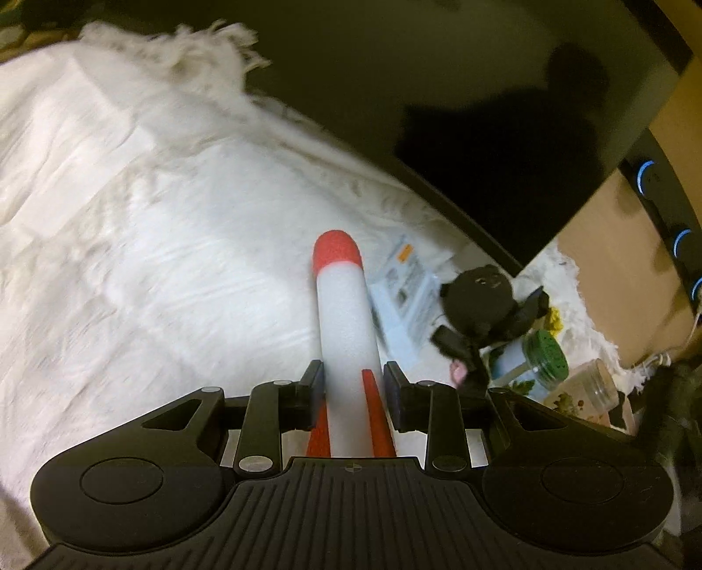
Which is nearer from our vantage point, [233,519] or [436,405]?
[233,519]

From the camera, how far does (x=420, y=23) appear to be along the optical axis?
222mm

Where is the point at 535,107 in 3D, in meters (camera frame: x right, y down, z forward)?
(0.175, -0.173, 0.240)

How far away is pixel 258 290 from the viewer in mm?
215

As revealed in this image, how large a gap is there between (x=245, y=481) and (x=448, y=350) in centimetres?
29.3

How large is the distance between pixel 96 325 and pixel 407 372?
0.248 metres

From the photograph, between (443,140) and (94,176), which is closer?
(94,176)

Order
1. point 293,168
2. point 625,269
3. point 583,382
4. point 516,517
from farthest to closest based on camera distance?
point 625,269, point 583,382, point 293,168, point 516,517

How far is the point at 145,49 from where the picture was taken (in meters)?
0.250

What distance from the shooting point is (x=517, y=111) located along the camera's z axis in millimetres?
248

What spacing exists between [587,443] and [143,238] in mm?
253

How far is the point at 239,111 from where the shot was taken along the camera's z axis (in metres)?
0.288

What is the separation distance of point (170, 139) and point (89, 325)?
0.158 meters

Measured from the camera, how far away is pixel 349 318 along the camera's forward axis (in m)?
0.157

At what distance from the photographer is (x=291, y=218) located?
25.3cm

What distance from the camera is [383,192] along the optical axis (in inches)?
14.55

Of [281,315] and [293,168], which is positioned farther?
[293,168]

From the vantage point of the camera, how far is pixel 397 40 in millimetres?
238

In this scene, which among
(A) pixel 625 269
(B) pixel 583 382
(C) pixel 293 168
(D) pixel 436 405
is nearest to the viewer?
(D) pixel 436 405

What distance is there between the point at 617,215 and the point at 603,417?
30.7 centimetres

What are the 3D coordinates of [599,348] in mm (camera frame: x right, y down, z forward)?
(471, 114, 482)

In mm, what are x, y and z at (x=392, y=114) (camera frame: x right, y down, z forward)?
(40, -170, 285)

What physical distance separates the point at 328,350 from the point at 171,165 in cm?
19.1
